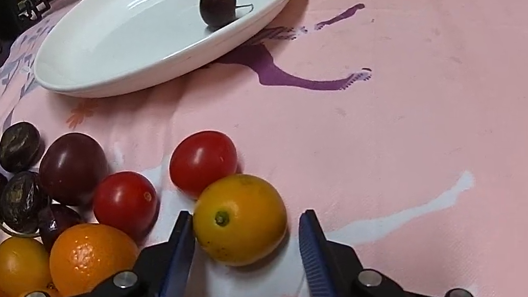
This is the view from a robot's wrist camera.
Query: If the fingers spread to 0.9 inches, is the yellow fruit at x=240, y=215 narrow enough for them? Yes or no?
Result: no
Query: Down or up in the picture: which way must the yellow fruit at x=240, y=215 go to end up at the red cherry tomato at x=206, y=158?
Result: up
